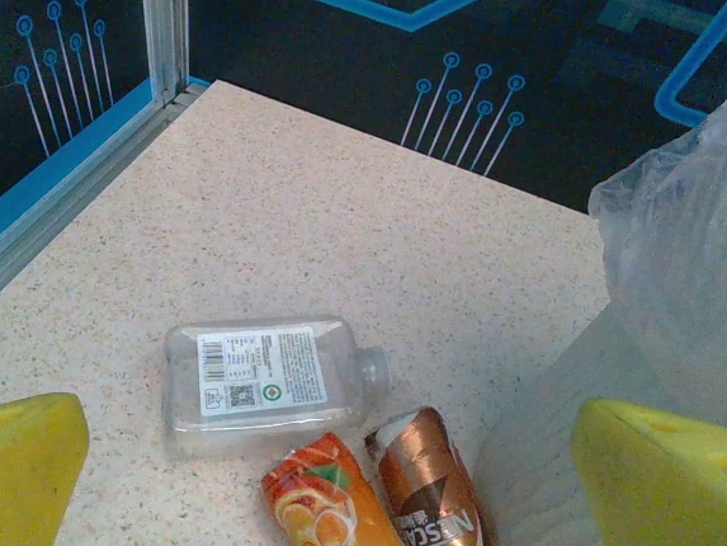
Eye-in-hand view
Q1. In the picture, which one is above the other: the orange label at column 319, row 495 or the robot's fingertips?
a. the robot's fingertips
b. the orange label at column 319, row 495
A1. a

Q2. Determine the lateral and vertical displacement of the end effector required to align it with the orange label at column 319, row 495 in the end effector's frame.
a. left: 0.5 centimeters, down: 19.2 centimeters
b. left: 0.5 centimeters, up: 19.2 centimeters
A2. a

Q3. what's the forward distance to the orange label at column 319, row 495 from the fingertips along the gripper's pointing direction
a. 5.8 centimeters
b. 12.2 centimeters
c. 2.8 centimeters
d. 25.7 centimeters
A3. b

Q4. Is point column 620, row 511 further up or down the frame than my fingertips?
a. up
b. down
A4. b

